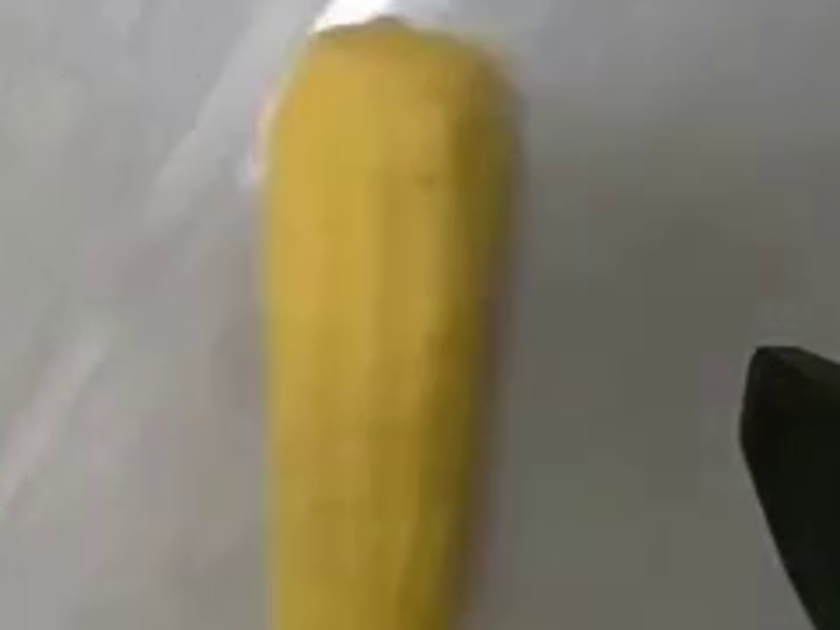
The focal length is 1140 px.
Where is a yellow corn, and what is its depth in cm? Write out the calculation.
Position in the image: (379, 383)
Opposite edges: (267, 376), (491, 376)
Size in the image = 491 − 267 = 224 px
True size ≈ 3.6 cm
Distance = focal length × true size / size in the image = 1140 × 3.6 / 224 = 18.3 cm
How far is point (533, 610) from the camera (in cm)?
20.6
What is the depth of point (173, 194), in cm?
21.5
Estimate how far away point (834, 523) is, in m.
0.092
